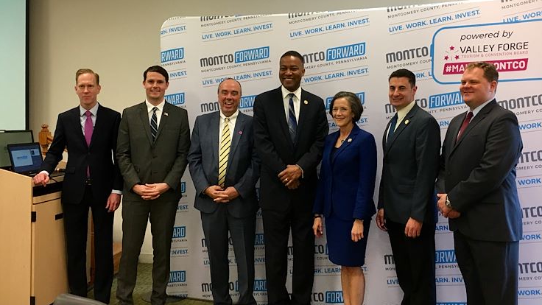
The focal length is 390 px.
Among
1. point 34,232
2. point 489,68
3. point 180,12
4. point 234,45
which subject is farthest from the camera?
point 180,12

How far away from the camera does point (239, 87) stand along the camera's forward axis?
3.08m

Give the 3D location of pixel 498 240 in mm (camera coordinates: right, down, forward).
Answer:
(1240, 479, 2133)

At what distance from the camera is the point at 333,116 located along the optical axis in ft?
8.96

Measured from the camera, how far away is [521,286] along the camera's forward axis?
2.92 meters

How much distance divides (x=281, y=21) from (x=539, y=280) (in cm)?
281

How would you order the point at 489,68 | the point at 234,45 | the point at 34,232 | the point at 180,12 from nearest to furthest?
the point at 489,68 < the point at 34,232 < the point at 234,45 < the point at 180,12

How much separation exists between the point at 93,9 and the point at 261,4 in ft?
6.35

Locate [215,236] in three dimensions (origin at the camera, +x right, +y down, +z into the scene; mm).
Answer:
(-425, 645, 2998)

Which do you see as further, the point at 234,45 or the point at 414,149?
the point at 234,45

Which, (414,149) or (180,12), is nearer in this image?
(414,149)

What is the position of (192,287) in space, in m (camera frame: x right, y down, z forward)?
(-0.70, 1.21, 3.52)

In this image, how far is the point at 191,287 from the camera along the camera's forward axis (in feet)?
11.6

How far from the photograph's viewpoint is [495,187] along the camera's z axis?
213cm

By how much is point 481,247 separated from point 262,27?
7.66ft

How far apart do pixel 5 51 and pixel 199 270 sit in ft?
10.6

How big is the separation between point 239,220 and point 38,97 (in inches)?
126

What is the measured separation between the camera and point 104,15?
4.41 meters

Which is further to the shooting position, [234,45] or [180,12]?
[180,12]

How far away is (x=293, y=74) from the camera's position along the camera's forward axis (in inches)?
114

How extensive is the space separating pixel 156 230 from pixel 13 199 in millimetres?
1020

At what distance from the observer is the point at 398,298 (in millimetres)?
3113

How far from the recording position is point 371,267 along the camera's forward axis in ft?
10.4
